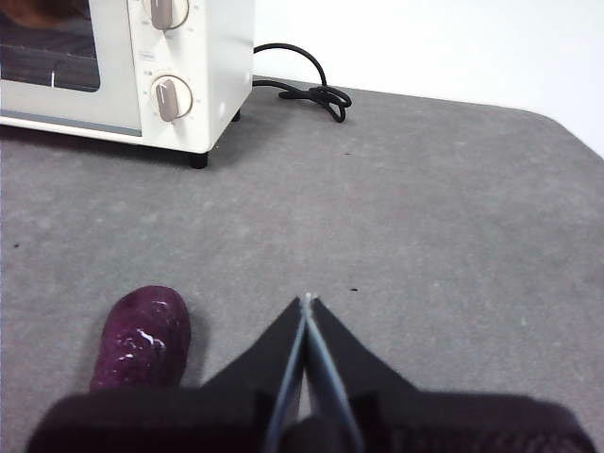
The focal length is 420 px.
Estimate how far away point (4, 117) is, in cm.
40.1
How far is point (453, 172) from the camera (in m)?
0.51
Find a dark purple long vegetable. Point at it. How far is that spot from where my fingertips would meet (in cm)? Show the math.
Where the fingertips would meet: at (309, 307), depth ≈ 13.4 cm
Dark purple long vegetable: at (142, 341), depth ≈ 20.4 cm
Forward = object depth − fingertip depth = 20.4 − 13.4 = 7.0 cm
Right of the fingertips ≈ -8.0 cm
Down from the fingertips ≈ 3.0 cm
Total distance = √(forward² + right² + down²) = √(7.0² + (-8.0)² + 3.0²) = 11.0 cm
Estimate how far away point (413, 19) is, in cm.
69.0
